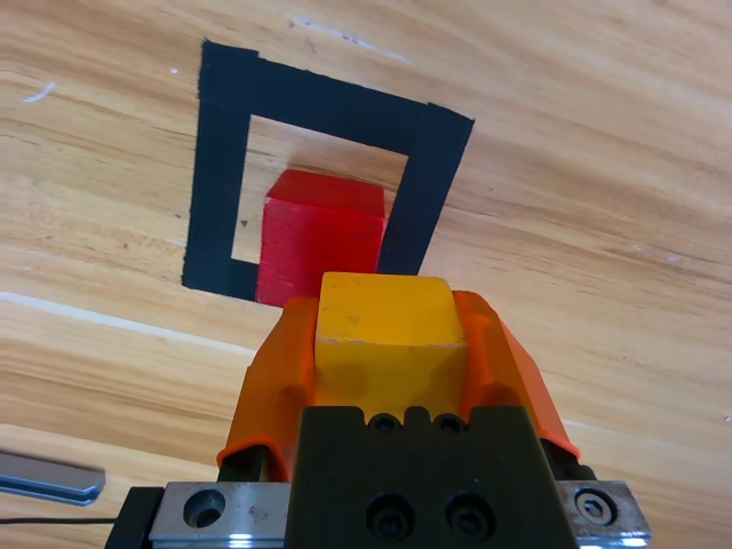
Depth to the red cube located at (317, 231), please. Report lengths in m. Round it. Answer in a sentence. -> The camera depth at the red cube located at (317, 231) is 0.15 m.
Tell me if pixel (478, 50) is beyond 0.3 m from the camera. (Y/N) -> N
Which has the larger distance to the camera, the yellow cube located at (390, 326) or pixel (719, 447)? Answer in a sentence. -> Measured from the camera, the farther of the yellow cube located at (390, 326) and pixel (719, 447) is pixel (719, 447).
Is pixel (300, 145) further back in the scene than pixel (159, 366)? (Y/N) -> N
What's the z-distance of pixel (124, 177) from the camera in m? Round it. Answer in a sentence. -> The distance from the camera to pixel (124, 177) comes out to 0.18 m.
